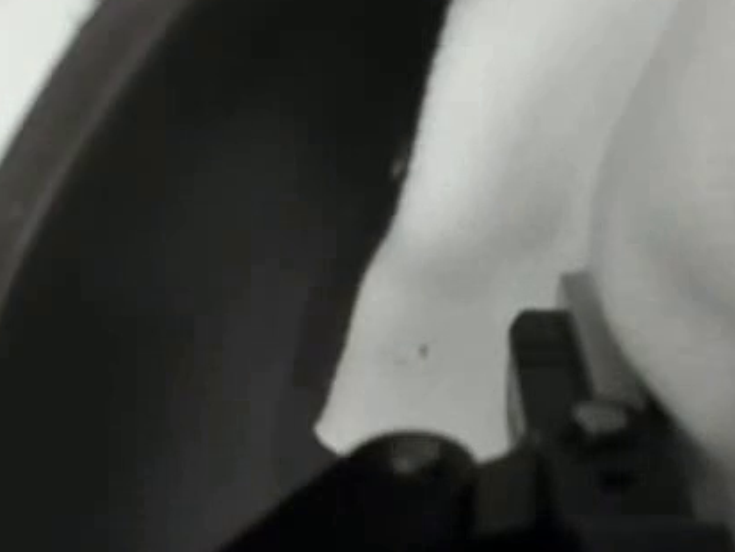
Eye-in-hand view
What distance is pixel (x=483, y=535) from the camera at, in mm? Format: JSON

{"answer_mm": 119}

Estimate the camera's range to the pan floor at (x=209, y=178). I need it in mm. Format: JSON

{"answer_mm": 167}

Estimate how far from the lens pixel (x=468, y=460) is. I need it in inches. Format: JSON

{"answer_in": 4.8}

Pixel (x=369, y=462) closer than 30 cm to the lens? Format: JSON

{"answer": true}

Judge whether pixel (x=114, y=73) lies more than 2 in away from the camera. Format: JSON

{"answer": true}

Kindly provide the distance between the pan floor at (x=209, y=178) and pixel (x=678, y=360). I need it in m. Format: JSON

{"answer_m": 0.065}

